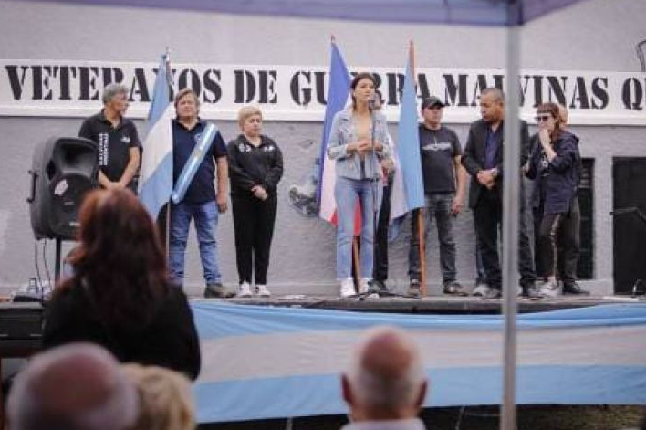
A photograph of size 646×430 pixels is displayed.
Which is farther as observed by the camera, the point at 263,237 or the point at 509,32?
the point at 263,237

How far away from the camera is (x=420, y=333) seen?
9917 millimetres

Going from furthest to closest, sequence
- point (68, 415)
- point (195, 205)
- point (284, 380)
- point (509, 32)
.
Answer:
point (195, 205) > point (284, 380) > point (509, 32) > point (68, 415)

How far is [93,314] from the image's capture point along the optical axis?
15.0 ft

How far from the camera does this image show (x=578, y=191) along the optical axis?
1423 centimetres

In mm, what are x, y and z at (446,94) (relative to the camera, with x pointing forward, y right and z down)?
(14008, 1314, -1280)

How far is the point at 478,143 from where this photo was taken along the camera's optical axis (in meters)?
12.0

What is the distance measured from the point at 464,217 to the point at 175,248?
348 cm

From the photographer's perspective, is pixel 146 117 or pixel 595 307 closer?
pixel 595 307

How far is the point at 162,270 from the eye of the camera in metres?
4.62

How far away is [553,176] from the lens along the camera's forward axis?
1225cm

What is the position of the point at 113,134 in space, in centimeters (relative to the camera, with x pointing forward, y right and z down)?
(1157, -183, -70)

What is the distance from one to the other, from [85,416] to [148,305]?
1938 millimetres

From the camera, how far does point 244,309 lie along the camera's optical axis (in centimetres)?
978

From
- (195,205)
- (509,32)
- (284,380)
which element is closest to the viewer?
(509,32)

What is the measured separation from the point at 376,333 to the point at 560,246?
915 centimetres

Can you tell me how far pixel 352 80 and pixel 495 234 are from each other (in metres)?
1.97

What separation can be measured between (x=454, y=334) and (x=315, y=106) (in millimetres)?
4375

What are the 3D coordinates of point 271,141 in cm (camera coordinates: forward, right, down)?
(1221, -48, -68)

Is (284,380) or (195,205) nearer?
(284,380)

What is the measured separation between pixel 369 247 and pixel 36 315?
10.9 ft

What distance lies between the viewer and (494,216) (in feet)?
39.7

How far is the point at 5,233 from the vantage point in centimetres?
1341
